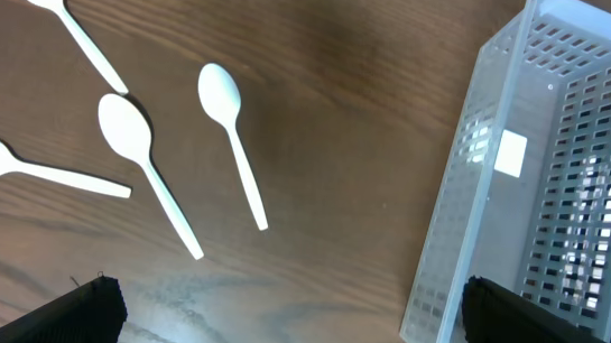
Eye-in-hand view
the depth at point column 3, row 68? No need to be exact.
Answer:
Around 32 centimetres.
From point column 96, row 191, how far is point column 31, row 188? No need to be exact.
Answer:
About 6 centimetres.
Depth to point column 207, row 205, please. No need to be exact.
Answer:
33 centimetres, roughly.
